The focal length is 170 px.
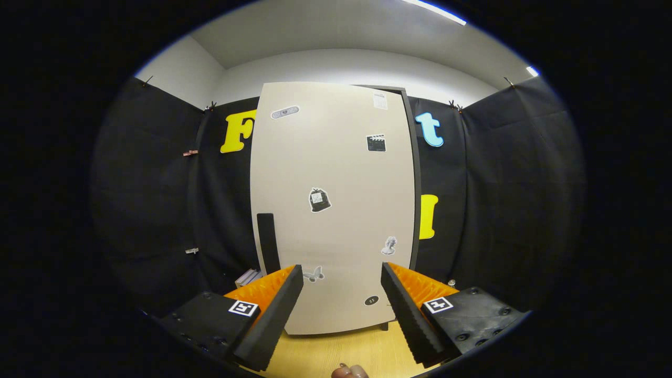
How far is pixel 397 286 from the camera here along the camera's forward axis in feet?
0.328

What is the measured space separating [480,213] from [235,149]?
1482 millimetres

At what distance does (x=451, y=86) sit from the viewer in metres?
0.891

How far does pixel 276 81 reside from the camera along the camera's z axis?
31.93 inches

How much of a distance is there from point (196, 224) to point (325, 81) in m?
1.245

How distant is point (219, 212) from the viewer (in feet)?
2.456

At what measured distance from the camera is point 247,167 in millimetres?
772

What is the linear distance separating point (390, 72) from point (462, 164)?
879 millimetres

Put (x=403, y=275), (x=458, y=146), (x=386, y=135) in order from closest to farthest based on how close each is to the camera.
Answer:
(x=403, y=275) < (x=386, y=135) < (x=458, y=146)

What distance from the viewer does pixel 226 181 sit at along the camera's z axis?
0.766m

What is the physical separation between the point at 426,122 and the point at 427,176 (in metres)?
0.390

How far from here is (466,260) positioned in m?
0.843

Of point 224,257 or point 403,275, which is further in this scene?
point 224,257

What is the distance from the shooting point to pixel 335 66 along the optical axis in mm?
843

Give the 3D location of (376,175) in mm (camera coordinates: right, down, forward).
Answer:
(69, -46, 332)

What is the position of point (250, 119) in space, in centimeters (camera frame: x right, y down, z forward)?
(-49.9, -48.5, 76.8)

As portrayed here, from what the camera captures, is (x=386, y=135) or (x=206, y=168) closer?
(x=386, y=135)

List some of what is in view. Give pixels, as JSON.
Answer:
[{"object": "shut shoe cabinet door", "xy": [336, 209]}]
